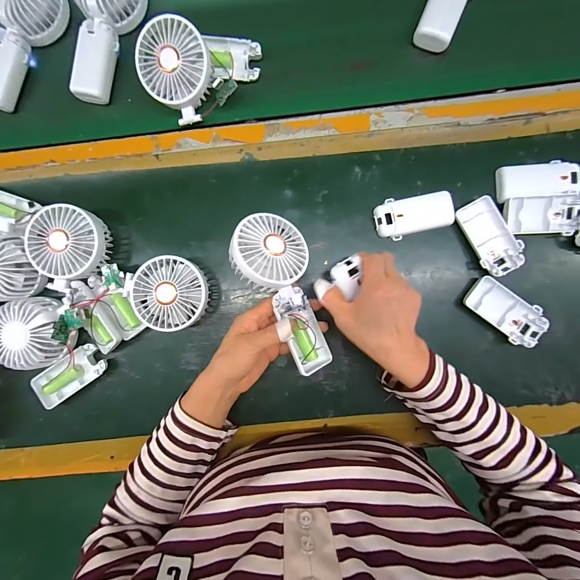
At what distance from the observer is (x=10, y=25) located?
0.352m

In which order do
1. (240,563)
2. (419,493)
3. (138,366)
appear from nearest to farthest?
1. (240,563)
2. (419,493)
3. (138,366)

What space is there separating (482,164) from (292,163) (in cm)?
24.0

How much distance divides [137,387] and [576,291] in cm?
57.1

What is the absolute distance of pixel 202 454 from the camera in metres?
0.309

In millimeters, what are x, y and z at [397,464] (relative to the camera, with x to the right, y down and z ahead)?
(98, 160, 258)

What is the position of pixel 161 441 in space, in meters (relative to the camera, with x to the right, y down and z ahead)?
(-0.137, 0.161, 0.293)

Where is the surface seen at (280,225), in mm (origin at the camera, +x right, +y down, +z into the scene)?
(-12, -75, 322)

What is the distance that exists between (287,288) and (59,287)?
282 millimetres

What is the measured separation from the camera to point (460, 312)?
1.169ft

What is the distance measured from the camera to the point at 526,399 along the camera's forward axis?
0.354m

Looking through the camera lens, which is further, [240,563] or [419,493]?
[419,493]

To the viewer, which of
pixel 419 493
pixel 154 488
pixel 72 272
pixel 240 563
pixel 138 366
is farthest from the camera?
pixel 138 366

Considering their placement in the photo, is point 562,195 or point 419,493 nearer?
point 419,493

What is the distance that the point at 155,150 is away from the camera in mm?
360

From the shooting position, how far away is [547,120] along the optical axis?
1.178 ft

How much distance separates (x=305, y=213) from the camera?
14.07 inches

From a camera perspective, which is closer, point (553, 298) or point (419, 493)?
point (419, 493)

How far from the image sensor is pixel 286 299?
0.998 feet

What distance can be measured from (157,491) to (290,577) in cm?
17.3

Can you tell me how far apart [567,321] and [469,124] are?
275 millimetres

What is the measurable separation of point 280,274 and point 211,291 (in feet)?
0.365

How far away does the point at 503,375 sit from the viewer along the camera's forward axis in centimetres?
35.4
